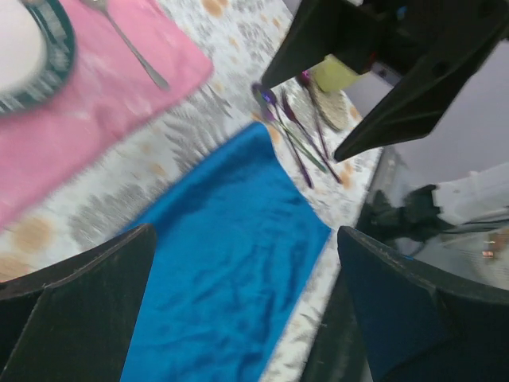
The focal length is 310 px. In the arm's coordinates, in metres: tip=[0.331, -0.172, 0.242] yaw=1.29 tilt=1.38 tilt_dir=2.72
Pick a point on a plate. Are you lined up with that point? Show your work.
Plate: pixel (37, 51)
Spot straight below the gripper: (122, 289)
Error right in the image ≈ -0.130 m
Error up in the image ≈ 0.215 m
Image right, in the arm's axes = (cos(yaw), sin(yaw)) = (cos(1.29), sin(1.29)) = (0.277, 0.961)
Image up, in the arm's axes = (-sin(yaw), cos(yaw)) = (-0.961, 0.277)
Move = error right × image right + error up × image up = -0.130 × (0.277, 0.961) + 0.215 × (-0.961, 0.277) = (-0.243, -0.065) m
Goal = tip + move = (0.331, -0.172) + (-0.243, -0.065) = (0.088, -0.237) m
Length of the move = √((-0.243)² + (-0.065)²) = 0.252 m
Lined up (within 0.02 m)? 0.252 ≥ 0.02, so no
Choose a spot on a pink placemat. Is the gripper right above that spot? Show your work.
Pink placemat: pixel (110, 95)
Spot straight below the gripper: (122, 289)
Error right in the image ≈ -0.056 m
Error up in the image ≈ 0.197 m
Image right, in the arm's axes = (cos(yaw), sin(yaw)) = (cos(1.29), sin(1.29)) = (0.277, 0.961)
Image up, in the arm's axes = (-sin(yaw), cos(yaw)) = (-0.961, 0.277)
Move = error right × image right + error up × image up = -0.056 × (0.277, 0.961) + 0.197 × (-0.961, 0.277) = (-0.205, 0.001) m
Goal = tip + move = (0.331, -0.172) + (-0.205, 0.001) = (0.126, -0.171) m
Length of the move = √((-0.205)² + 0.001²) = 0.205 m
Lined up (within 0.02 m)? 0.205 ≥ 0.02, so no
